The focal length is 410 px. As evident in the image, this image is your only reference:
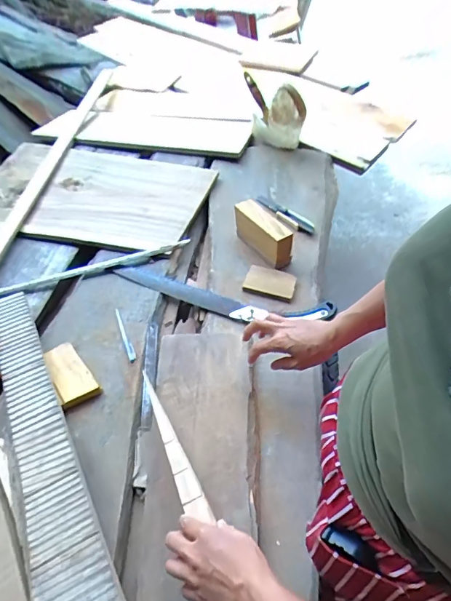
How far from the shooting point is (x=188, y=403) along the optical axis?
2.184 feet

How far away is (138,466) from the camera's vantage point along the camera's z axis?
61.9 centimetres

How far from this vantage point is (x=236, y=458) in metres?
0.606

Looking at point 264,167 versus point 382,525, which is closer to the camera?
point 382,525

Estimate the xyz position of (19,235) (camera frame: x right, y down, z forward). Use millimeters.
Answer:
(-488, -154, 963)

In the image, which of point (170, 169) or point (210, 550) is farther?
point (170, 169)

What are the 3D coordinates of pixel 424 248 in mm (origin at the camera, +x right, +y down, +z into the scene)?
(123, -32, 251)

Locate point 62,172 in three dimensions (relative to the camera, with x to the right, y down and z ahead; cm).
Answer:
(-43.3, -34.2, 108.5)

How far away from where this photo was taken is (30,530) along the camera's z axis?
507mm

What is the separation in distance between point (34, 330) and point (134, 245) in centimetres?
27.7

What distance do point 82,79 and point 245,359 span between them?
224.9 cm

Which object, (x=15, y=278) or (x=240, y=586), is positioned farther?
(x=15, y=278)

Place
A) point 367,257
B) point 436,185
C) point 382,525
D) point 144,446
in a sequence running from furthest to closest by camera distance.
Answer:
point 436,185 > point 367,257 > point 144,446 > point 382,525

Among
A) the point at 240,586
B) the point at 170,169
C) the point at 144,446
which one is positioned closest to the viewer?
the point at 240,586

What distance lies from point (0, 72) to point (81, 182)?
1.012 meters

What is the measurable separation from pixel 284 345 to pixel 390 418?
0.899 ft

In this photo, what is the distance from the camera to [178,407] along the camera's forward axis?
26.08 inches

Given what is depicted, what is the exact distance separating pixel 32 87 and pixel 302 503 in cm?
185.9

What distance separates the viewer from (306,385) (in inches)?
27.14

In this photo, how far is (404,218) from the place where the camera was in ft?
5.803

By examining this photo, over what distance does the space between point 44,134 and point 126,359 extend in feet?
2.844

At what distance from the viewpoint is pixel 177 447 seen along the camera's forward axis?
0.576 metres

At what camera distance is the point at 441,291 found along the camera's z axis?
0.236 meters
